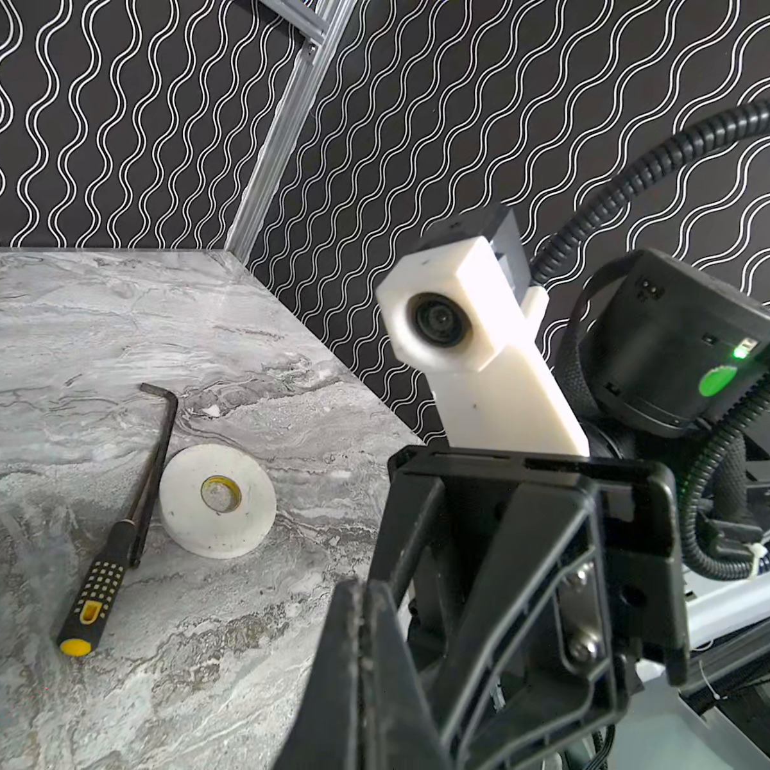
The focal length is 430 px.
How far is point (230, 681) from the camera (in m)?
0.333
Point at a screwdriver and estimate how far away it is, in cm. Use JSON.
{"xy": [118, 557], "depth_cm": 33.2}
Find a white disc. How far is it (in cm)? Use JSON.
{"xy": [217, 490], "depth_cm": 44.6}
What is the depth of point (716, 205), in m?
0.508
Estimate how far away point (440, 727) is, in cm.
9.1
